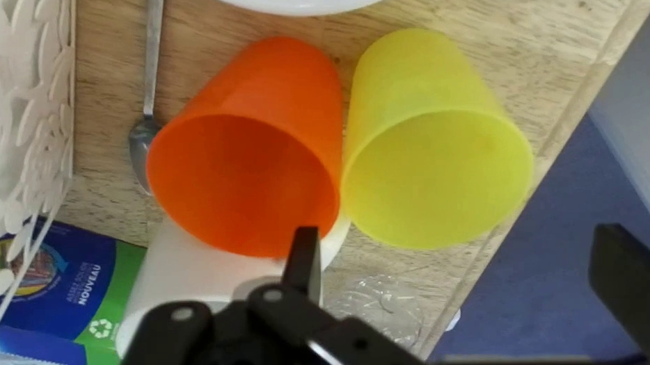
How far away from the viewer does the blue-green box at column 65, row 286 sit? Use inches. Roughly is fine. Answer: 12in.
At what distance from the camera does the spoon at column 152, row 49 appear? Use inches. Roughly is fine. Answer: 10in.
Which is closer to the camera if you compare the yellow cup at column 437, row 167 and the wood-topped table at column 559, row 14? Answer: The yellow cup.
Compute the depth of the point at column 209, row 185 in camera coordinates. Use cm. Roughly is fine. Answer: 22cm.
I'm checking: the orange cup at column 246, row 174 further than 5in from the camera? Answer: Yep.
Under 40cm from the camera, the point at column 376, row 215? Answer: Yep.
